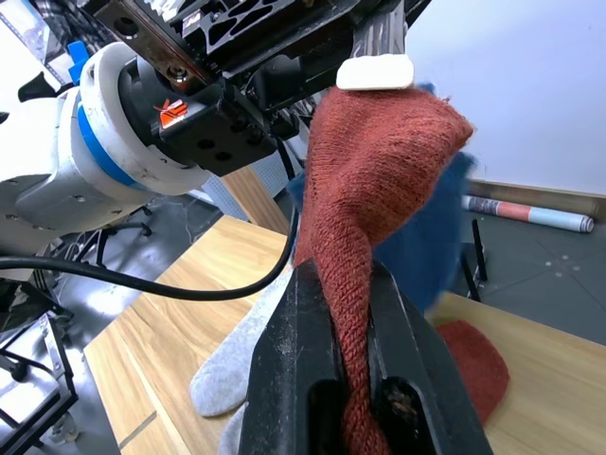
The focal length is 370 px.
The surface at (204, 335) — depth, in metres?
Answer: 0.451
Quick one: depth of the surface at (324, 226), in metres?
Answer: 0.076
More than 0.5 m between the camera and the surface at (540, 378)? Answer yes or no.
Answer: No
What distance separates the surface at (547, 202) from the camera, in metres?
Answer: 1.089
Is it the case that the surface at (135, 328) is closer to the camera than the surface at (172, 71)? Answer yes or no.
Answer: No
